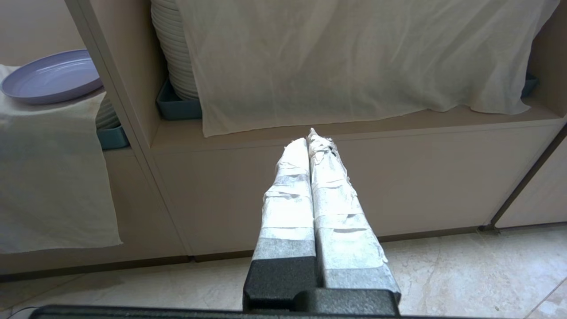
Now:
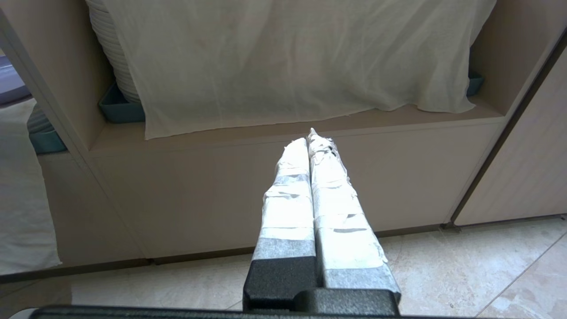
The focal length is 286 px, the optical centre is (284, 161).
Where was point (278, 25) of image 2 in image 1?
[342, 25]
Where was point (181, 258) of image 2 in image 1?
[221, 255]
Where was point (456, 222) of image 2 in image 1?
[497, 224]
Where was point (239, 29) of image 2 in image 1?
[304, 28]
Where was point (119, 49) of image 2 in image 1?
[182, 47]
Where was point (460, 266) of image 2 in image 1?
[502, 269]
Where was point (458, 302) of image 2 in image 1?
[503, 305]
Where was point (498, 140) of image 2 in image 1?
[551, 142]
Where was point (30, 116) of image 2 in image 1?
[98, 111]
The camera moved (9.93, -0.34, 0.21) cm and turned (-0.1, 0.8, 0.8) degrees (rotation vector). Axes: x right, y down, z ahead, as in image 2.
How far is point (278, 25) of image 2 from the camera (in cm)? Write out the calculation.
In image 1: (342, 25)
Lens distortion: small
Corrected for the turn = (342, 25) rotated by (0.1, -0.8, -0.8) degrees = (336, 24)
Parallax in x = 336 - 278 = 58 px
Pixels from centre = 336 - 284 = 52 px
Depth = (focal length * move right - pixels from centre * move ahead) / parallax = (286 * 9.93 - 52 * 0.21) / 58 = (2839.98 - 10.92) / 58 = 2829.06 / 58 = 48.8 cm
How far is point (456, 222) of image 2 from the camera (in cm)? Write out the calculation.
In image 1: (497, 224)
Lens distortion: small
Corrected for the turn = (497, 224) rotated by (0.1, -0.8, -0.8) degrees = (492, 220)
Parallax in x = 492 - 456 = 36 px
Pixels from centre = 492 - 284 = 208 px
Depth = (focal length * move right - pixels from centre * move ahead) / parallax = (286 * 9.93 - 208 * 0.21) / 36 = (2839.98 - 43.68) / 36 = 2796.3 / 36 = 77.7 cm
